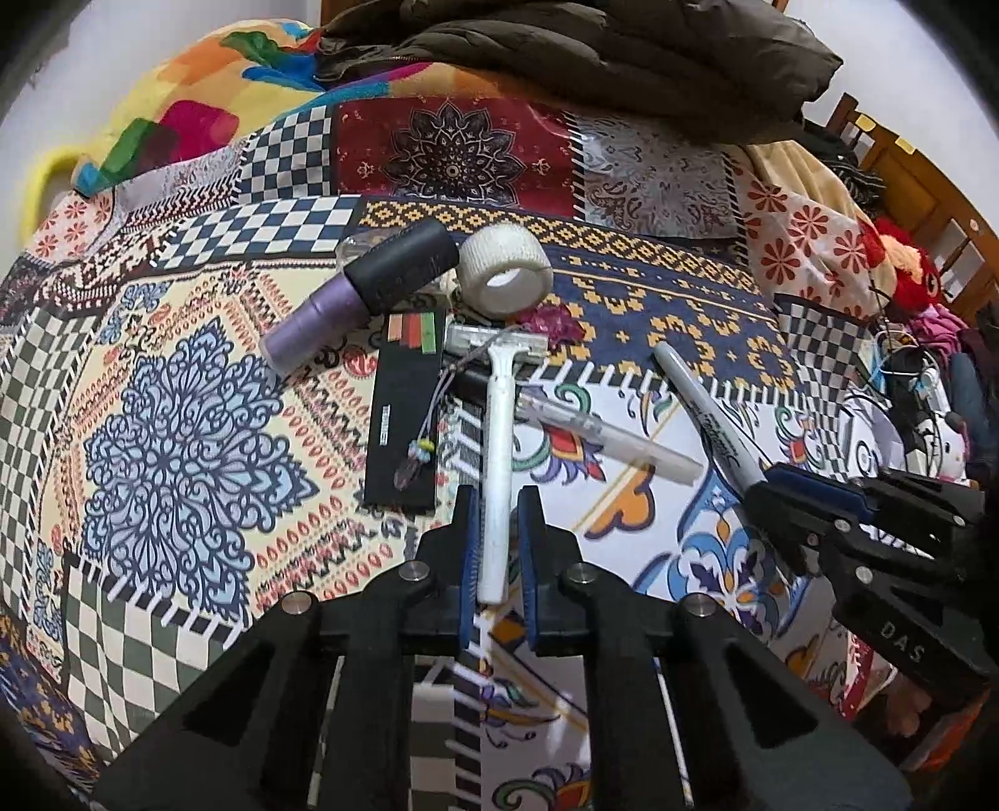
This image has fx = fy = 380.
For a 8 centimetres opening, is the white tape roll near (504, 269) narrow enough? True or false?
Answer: True
